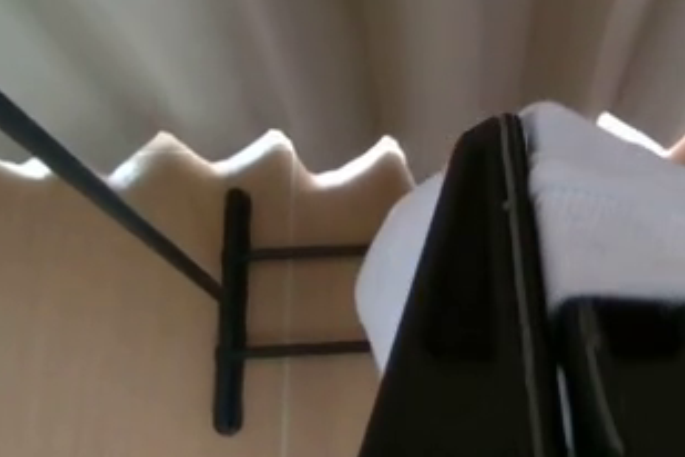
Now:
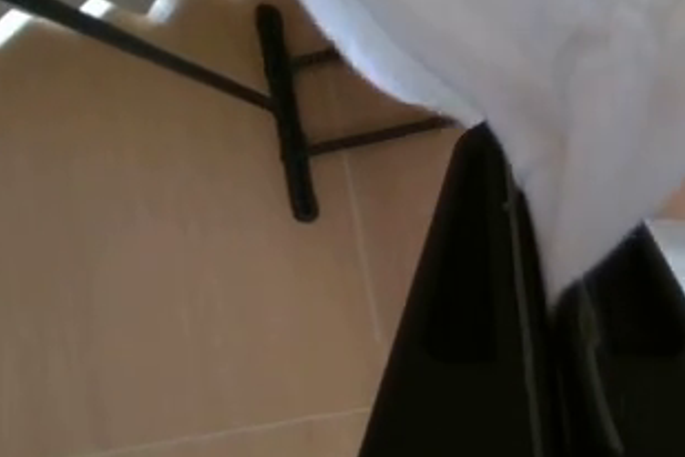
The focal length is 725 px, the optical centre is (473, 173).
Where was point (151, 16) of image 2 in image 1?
[114, 179]
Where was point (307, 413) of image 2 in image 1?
out of view
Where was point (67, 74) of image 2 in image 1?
[0, 220]
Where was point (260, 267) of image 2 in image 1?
out of view
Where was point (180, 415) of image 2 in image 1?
out of view
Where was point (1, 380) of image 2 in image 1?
out of view
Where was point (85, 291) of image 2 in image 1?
out of view
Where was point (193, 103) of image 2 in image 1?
[132, 276]
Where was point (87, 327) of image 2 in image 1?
out of view
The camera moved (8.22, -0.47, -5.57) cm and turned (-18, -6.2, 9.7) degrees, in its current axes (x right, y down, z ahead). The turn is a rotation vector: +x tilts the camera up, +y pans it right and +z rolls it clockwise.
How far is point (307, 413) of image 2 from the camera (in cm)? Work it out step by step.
In image 1: out of view, so can't triangulate
Depth by eye ≈ 126.4 cm
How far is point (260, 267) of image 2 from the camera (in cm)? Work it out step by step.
In image 1: out of view, so can't triangulate
Depth by eye ≈ 130.7 cm
